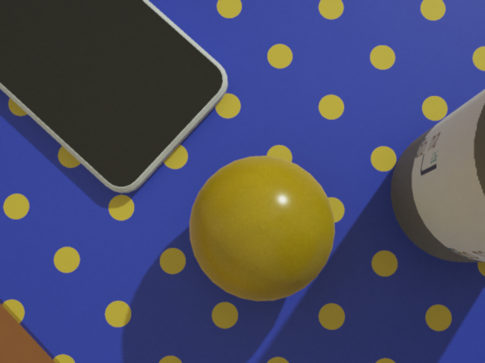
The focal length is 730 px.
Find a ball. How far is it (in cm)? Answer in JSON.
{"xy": [261, 228], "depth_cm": 25.9}
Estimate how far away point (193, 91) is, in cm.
31.4
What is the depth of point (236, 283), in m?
0.27
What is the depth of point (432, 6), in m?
0.33
